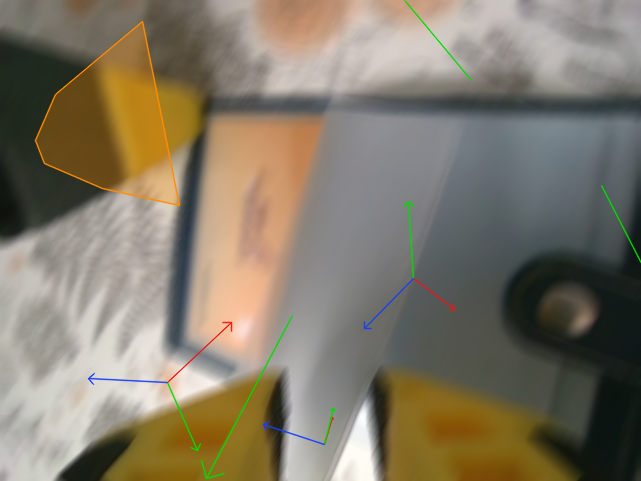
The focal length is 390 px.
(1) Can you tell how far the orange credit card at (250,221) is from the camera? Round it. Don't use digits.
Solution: Fifteen centimetres.
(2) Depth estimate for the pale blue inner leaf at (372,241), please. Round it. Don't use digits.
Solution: Twelve centimetres.
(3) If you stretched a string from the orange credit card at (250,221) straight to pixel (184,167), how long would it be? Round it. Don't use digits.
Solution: Four centimetres.
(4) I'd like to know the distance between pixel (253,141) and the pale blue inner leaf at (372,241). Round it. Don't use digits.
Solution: Six centimetres.
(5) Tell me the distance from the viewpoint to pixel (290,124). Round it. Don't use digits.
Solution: Fourteen centimetres.
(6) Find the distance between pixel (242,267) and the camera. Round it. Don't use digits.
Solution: Fifteen centimetres.
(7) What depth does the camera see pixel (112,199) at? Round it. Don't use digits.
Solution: Nineteen centimetres.
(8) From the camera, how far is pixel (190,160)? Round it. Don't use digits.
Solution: Sixteen centimetres.
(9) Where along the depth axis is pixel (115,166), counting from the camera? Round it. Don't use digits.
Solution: Thirteen centimetres.
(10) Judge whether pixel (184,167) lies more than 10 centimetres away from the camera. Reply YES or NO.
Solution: YES.
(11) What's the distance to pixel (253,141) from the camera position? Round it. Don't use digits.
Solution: Fifteen centimetres.
